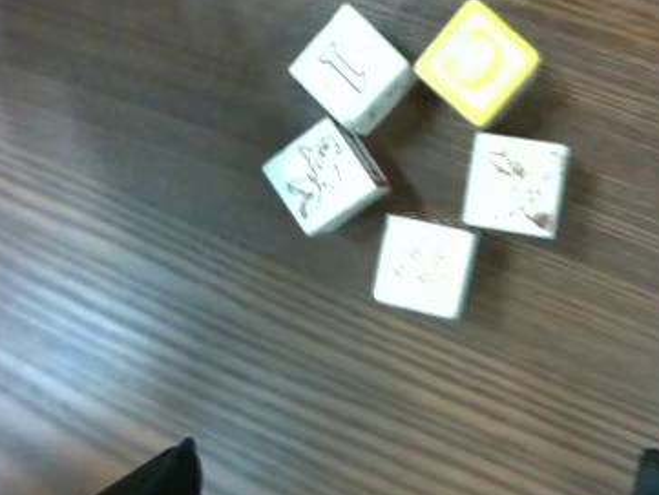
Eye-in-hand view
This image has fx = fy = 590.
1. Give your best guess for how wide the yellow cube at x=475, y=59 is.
~3.2cm
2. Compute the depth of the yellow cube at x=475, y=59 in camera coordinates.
~18.9cm
